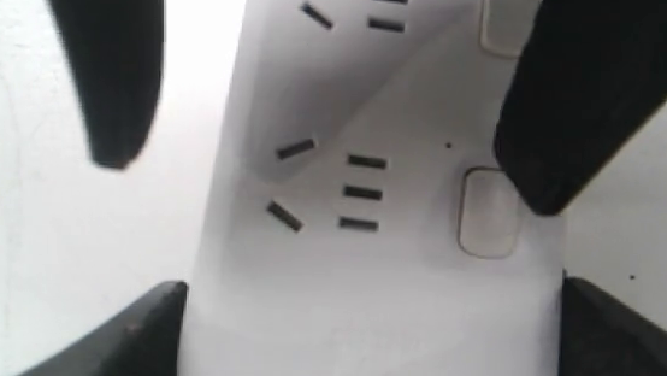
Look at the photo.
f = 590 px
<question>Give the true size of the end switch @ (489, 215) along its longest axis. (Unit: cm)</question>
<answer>Best guess, 1.7 centimeters.</answer>
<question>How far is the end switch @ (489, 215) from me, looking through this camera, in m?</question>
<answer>About 0.109 meters from the camera.</answer>
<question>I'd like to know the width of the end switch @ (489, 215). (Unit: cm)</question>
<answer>1.2 centimeters, roughly.</answer>
